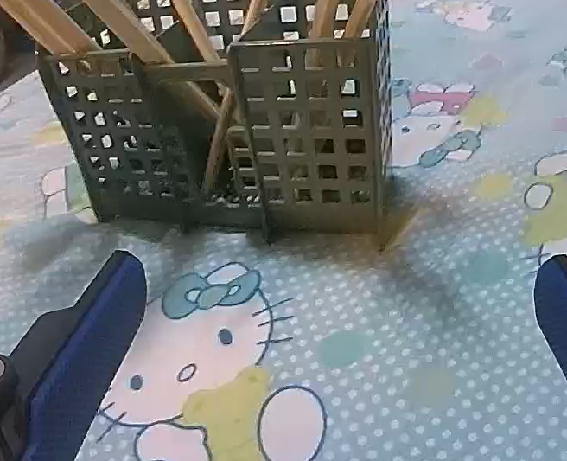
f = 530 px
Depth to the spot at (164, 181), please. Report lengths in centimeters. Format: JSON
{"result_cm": 28.3}

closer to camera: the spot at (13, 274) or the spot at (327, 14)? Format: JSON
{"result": "spot at (327, 14)"}

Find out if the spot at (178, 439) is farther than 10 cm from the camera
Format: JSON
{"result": true}

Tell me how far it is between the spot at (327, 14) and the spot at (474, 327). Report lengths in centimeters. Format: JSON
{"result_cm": 14.7}

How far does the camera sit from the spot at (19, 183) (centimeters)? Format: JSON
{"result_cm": 35.9}

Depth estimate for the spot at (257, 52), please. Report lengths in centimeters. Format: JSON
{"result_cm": 21.7}

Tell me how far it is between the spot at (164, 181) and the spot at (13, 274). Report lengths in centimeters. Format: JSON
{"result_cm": 10.8}

